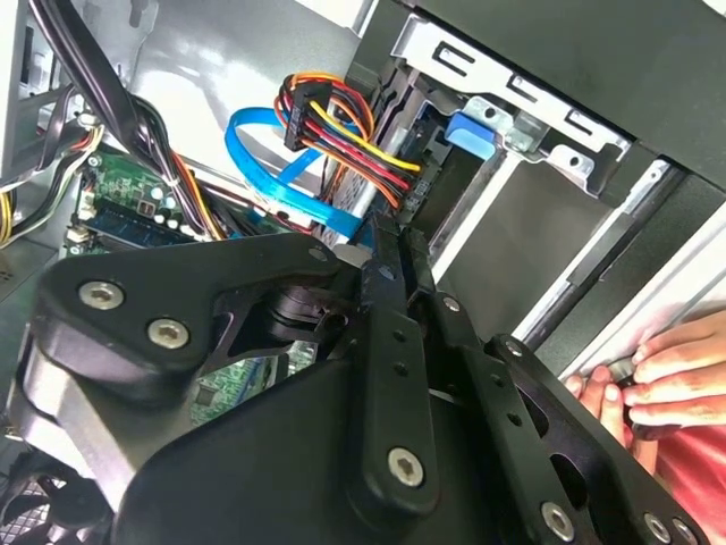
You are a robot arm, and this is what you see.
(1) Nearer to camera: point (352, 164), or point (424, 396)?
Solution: Point (424, 396)
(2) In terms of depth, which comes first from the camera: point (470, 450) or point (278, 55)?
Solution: Point (470, 450)
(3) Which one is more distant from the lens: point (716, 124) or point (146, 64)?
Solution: Point (146, 64)
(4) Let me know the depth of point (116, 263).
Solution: ~0.078m
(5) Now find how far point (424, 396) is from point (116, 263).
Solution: ~0.059m
